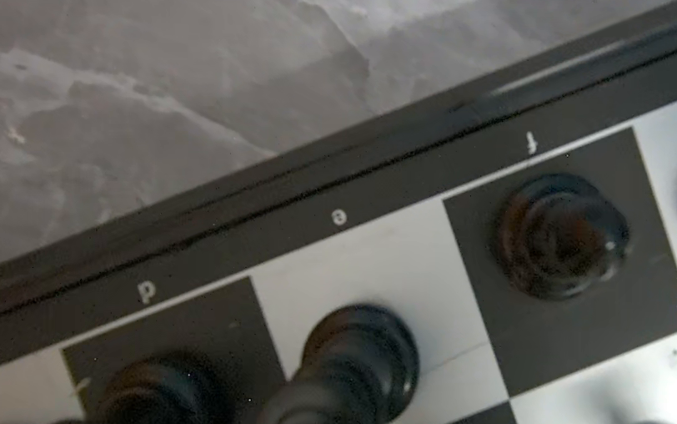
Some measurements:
(1) What's the z-distance of the point at column 346, row 265 from the camera? Use millimetres. Answer in a sentence.
Solution: The z-distance from the camera to the point at column 346, row 265 is 100 millimeters.
(2) I want the one farther from the camera, the point at column 626, row 76 or the point at column 113, row 24. Answer in a sentence.
Solution: Comparing how far the point at column 626, row 76 and the point at column 113, row 24 are from the camera, the farther is the point at column 113, row 24.
(3) please estimate depth for the point at column 81, row 164
Use millimetres. Answer in a sentence.
Solution: Along the camera's viewing axis, the point at column 81, row 164 is 133 millimeters out.
(4) How far from the camera would you say the point at column 473, row 56 is? Use millimetres. Answer in a sentence.
Solution: The estimated depth of the point at column 473, row 56 from the camera is 117 millimeters.
(5) What distance separates the point at column 403, row 198 from the camera? Use millimetres. Answer in a sentence.
Solution: Judging by eye, the point at column 403, row 198 is 98 millimeters from the camera.
(6) does the camera sit more than 50 millimeters from the point at column 255, row 191
Reply YES or NO.
Solution: YES.
